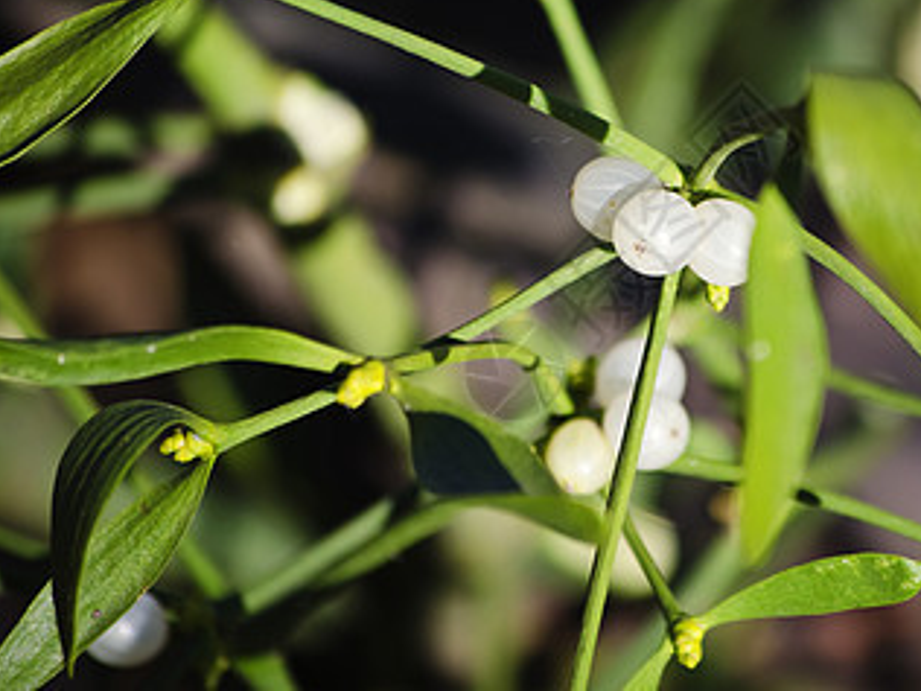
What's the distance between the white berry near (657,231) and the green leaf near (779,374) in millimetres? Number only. 33
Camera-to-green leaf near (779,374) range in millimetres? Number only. 162
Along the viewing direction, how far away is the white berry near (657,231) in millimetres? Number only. 191
